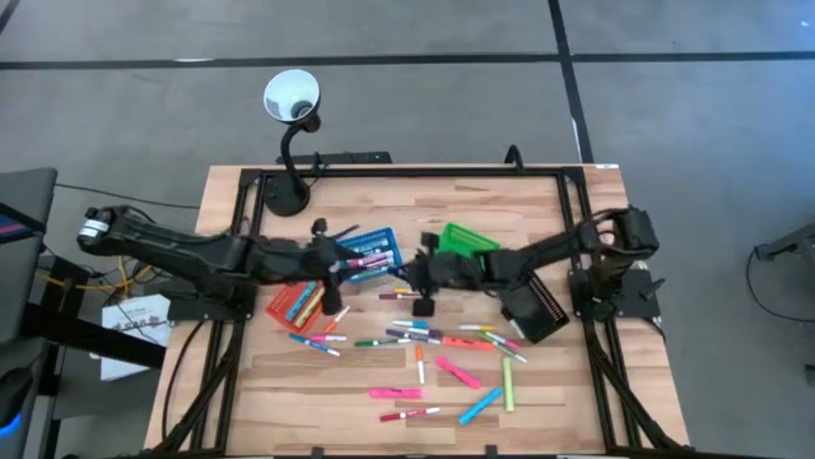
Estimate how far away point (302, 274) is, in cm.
73.8
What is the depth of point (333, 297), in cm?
73.7
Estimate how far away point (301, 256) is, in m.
0.747
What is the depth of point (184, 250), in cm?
69.1
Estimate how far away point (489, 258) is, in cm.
80.4
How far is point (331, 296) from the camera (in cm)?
73.8
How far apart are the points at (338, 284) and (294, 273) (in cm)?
8.4
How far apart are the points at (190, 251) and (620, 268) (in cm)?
80.0
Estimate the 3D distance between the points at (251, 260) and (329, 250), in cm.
13.2
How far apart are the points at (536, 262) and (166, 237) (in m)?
0.650
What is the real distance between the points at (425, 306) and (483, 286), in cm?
14.7
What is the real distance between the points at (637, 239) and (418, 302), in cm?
43.2
